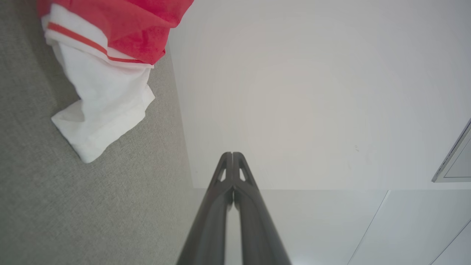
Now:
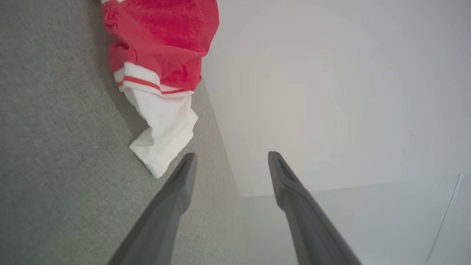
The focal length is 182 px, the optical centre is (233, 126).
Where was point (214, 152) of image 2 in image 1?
[169, 139]
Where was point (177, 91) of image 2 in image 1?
[131, 60]
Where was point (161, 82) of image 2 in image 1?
[109, 45]
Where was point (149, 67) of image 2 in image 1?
[91, 21]
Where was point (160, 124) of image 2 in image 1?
[98, 97]
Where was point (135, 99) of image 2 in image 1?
[62, 57]
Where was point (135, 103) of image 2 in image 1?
[63, 63]
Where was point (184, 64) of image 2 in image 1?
[145, 31]
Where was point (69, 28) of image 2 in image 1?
out of view
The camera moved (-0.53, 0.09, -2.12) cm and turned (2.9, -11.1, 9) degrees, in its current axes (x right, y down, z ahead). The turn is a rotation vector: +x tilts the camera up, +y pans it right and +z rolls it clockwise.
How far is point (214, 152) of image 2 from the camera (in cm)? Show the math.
In image 1: (169, 139)
Lens distortion: small
With the camera's turn undone = (169, 139) rotated by (-2.9, 11.1, -9) degrees = (210, 154)
Parallax in x = 210 - 214 = -4 px, too small to triangulate
Depth by eye ≈ 35.6 cm
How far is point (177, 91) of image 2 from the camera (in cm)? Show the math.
In image 1: (131, 60)
Lens distortion: small
With the camera's turn undone = (131, 60) rotated by (-2.9, 11.1, -9) degrees = (167, 88)
Parallax in x = 167 - 177 = -10 px
Pixels from centre = 167 - 233 = -66 px
Depth = (focal length × move right - pixels from centre × move ahead) / parallax = (182 × (-0.53) - (-66) × (-2.12)) / (-10) = (-96.46 - 139.92) / (-10) = -236.38 / (-10) = 23.6 cm
